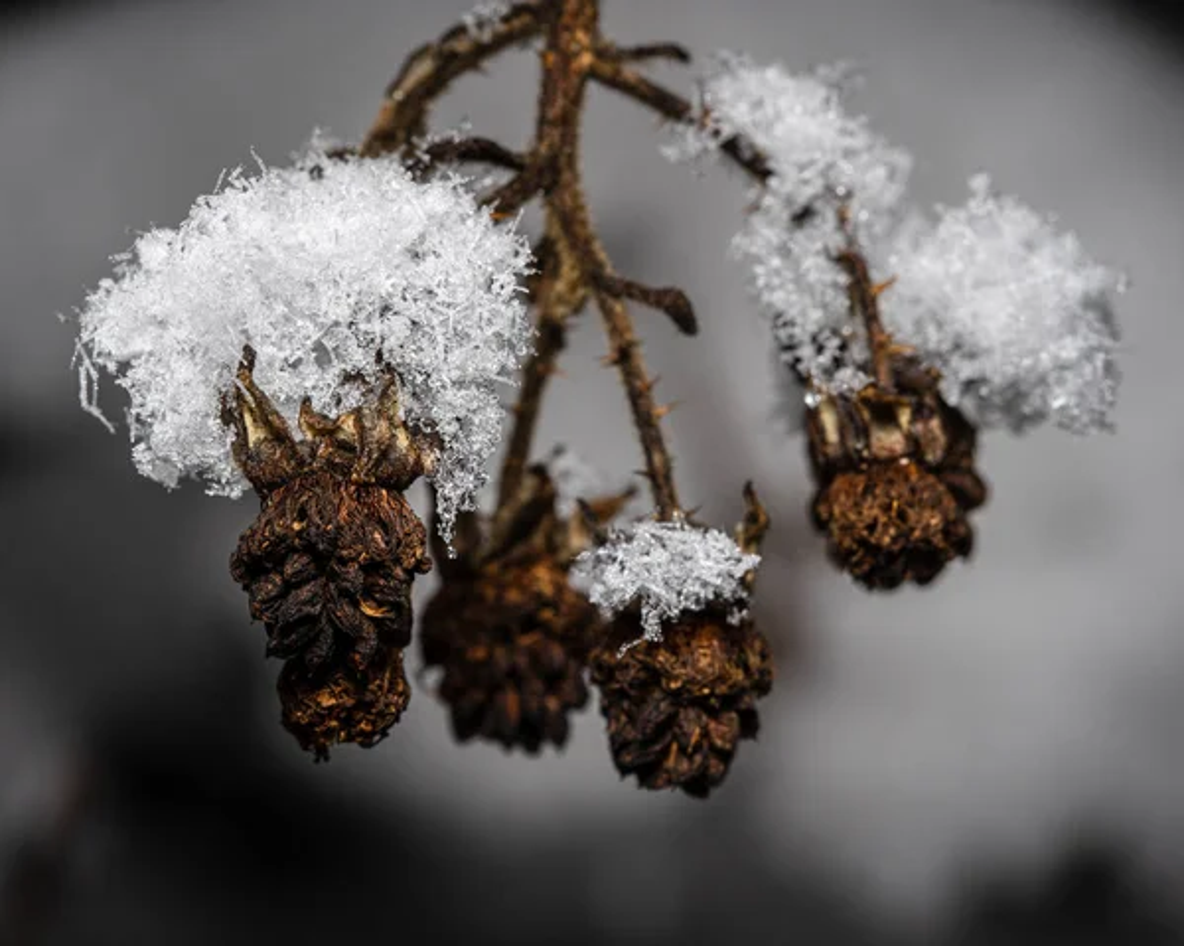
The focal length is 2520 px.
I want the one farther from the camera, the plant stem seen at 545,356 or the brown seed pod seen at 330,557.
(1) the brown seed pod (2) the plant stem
2
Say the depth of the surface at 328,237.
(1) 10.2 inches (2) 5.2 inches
2
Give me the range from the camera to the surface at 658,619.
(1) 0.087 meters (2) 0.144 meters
2
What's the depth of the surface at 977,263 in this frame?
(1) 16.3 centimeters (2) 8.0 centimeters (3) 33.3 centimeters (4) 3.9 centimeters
1
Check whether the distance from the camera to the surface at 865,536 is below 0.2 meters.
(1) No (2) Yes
2
